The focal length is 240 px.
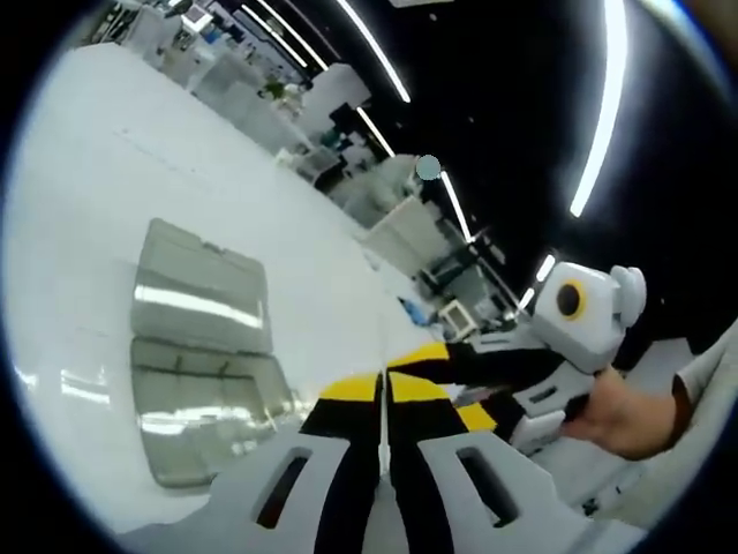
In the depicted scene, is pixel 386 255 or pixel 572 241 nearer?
pixel 386 255

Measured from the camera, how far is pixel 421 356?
162 mm

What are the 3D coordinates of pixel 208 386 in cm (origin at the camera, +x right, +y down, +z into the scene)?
(-17.4, 12.0, 18.3)

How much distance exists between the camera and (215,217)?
372mm

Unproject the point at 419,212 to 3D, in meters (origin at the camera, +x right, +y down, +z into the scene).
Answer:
(0.218, -0.304, 1.311)

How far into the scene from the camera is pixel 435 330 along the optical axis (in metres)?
1.175

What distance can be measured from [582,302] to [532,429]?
8.7 centimetres

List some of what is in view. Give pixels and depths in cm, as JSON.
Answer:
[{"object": "tray", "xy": [195, 392], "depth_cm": 16.4}]

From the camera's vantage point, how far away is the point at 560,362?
0.130 meters

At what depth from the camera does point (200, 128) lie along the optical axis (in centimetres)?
50.3

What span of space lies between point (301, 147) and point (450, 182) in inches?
131.84

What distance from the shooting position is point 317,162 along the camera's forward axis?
272.5 centimetres

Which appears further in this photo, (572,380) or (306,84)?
(306,84)

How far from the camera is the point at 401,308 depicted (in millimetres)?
1041

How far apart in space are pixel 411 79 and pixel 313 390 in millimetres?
4825

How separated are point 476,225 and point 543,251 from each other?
5.913 feet

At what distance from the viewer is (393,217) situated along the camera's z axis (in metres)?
1.219

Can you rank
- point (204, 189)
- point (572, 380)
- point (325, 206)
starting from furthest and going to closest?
point (325, 206)
point (204, 189)
point (572, 380)
